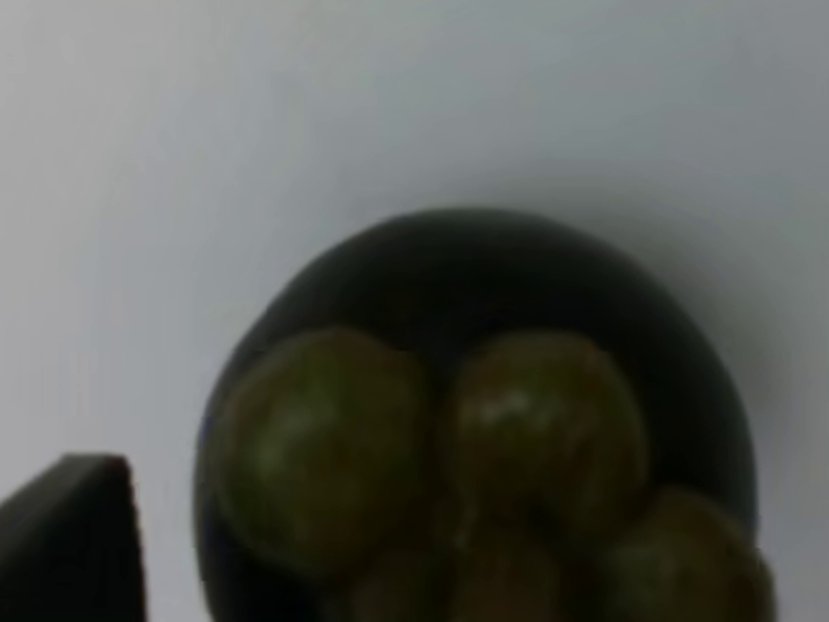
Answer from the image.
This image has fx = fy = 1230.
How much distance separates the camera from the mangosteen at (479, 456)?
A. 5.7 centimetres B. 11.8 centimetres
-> B
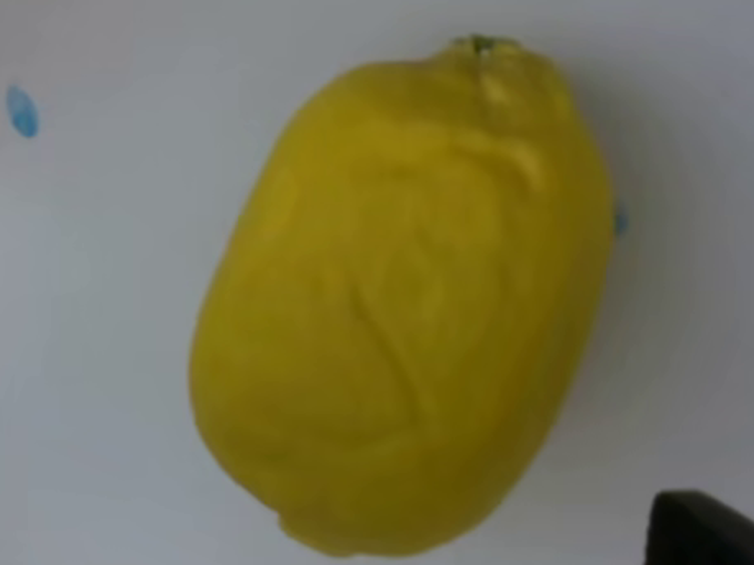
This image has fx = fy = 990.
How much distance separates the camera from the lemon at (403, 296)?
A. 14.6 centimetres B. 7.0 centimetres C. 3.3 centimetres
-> A
